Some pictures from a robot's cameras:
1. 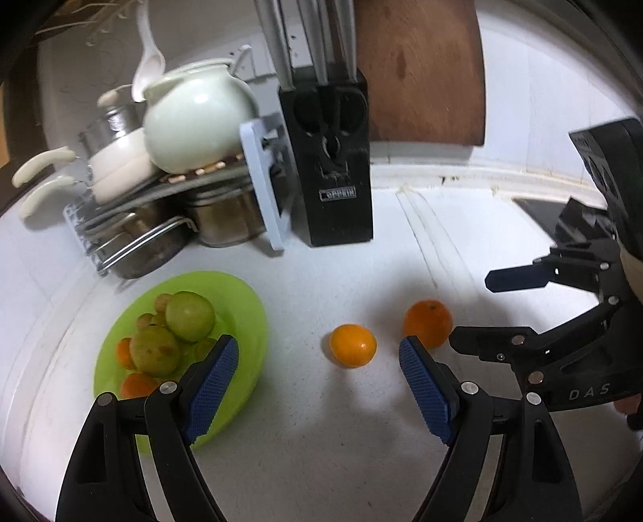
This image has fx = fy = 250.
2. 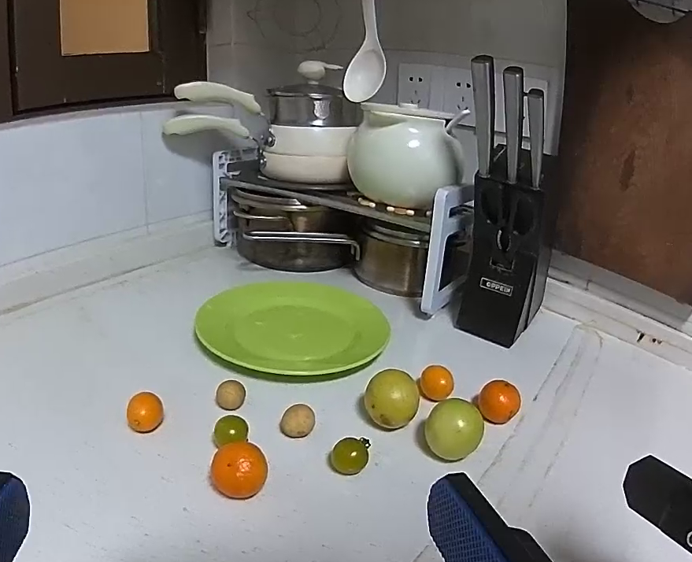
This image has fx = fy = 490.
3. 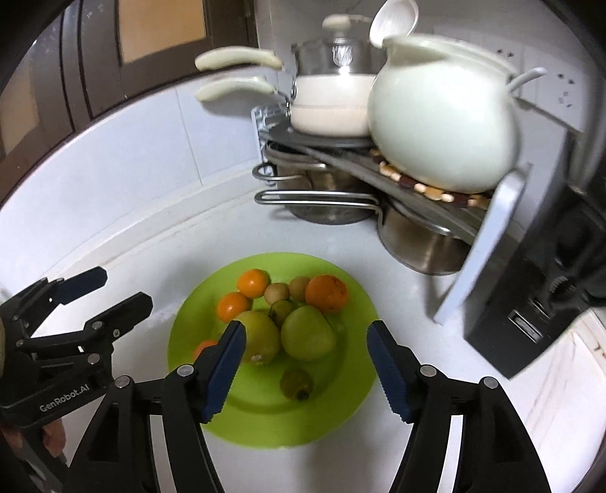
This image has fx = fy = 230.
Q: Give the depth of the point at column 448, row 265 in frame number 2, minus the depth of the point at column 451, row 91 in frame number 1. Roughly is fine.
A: 37 centimetres
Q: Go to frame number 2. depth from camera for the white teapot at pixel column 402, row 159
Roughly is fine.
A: 58 centimetres
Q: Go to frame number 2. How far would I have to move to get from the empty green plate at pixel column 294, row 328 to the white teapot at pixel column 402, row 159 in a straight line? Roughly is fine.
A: 24 centimetres
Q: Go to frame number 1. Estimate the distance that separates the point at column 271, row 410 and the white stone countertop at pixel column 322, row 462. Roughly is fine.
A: 6 centimetres
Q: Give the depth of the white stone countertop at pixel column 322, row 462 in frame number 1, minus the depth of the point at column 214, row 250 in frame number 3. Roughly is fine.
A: -20 centimetres
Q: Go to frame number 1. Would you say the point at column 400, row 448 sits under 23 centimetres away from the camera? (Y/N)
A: Y
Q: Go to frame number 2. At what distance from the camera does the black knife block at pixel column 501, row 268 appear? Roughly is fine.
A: 57 centimetres
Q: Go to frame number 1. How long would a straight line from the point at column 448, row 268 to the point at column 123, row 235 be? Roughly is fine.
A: 44 centimetres
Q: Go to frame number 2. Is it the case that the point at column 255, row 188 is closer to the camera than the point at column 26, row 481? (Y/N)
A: N
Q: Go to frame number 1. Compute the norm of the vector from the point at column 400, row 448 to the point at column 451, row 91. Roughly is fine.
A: 48 centimetres
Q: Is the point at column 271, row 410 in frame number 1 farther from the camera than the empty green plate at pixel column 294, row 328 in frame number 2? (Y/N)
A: N
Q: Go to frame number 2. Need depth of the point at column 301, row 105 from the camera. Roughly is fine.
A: 69 centimetres
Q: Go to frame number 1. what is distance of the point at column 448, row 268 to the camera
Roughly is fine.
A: 26 centimetres
